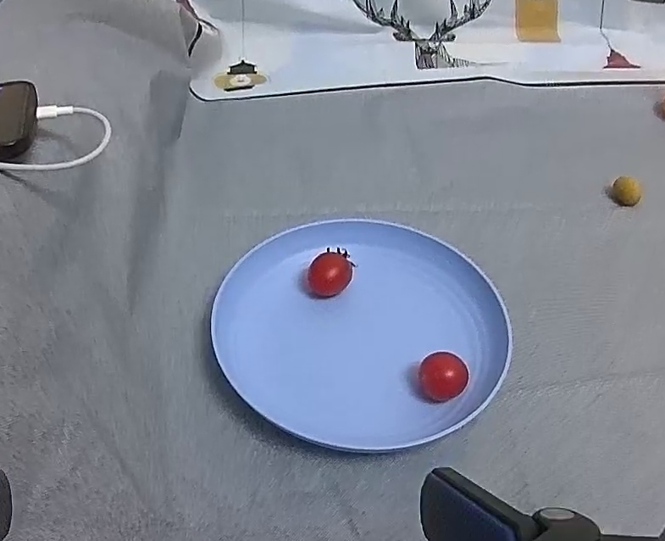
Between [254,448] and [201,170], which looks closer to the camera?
[254,448]

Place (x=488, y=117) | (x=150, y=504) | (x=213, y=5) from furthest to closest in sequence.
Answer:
(x=213, y=5) → (x=488, y=117) → (x=150, y=504)

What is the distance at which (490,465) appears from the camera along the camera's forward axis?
1.211ft

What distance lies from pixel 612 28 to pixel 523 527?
2.754 feet

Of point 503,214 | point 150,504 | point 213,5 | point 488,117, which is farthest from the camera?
point 213,5

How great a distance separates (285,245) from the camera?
47.0 centimetres

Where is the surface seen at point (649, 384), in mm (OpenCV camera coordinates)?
(235, 77, 415)

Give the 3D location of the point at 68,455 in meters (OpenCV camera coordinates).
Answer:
(-0.125, 0.089, 0.275)

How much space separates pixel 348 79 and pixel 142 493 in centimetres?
53.6

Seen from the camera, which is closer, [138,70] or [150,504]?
[150,504]

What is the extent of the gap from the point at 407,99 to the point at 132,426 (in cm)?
47.7

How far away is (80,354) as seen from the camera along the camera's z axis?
0.33 metres

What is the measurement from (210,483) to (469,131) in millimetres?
446

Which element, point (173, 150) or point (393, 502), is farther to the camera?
point (173, 150)

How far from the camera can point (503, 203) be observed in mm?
553

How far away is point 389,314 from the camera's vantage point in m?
0.45

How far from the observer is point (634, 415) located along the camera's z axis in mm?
396

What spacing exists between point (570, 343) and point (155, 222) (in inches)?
13.01

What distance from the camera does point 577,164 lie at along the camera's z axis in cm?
60.0

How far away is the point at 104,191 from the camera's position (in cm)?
40.8

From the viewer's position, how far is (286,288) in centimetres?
45.6

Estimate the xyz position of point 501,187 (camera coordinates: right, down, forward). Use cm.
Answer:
(15.7, -7.7, 56.8)

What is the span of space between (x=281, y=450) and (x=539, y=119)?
0.47 metres
